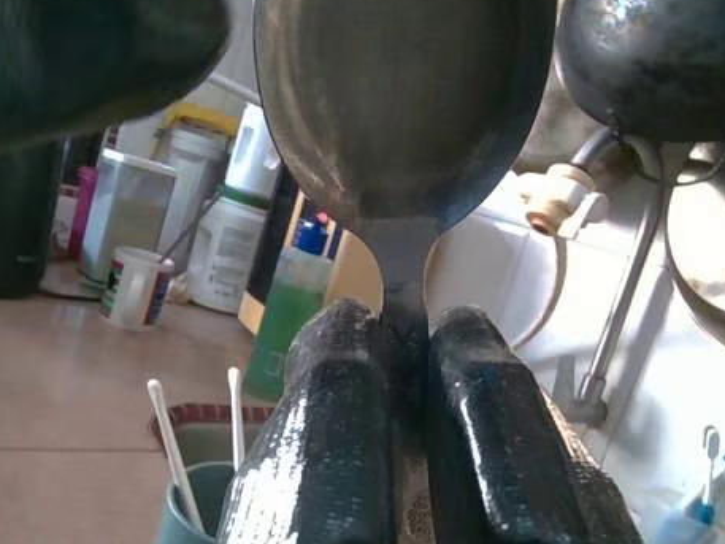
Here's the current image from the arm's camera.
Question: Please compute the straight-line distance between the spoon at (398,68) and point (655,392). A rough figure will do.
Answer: I'd say 25 inches.

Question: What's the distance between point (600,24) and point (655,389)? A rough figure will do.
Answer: Looks like 14 inches.

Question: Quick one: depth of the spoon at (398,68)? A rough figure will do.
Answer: Around 4 inches.

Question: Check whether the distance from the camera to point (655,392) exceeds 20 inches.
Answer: yes

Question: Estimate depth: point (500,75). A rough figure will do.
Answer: Maybe 4 inches.

